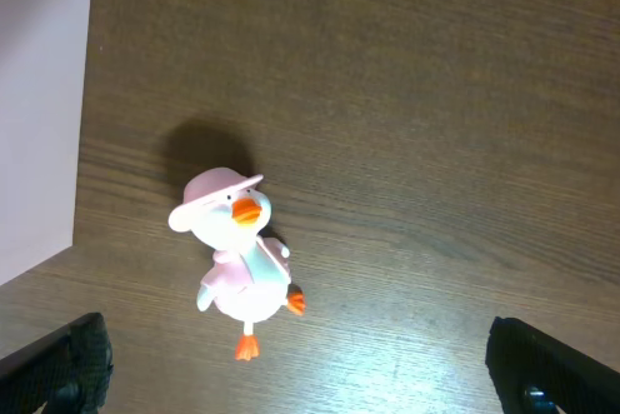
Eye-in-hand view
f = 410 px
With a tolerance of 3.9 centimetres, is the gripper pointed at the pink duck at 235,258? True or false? False.
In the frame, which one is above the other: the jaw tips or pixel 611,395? The jaw tips.
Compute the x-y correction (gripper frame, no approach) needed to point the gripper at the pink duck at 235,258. 4.4 centimetres to the left, 7.7 centimetres down.
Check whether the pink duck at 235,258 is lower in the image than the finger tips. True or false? False.
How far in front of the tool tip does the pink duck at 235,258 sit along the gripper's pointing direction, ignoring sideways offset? Approx. 14.5 centimetres.
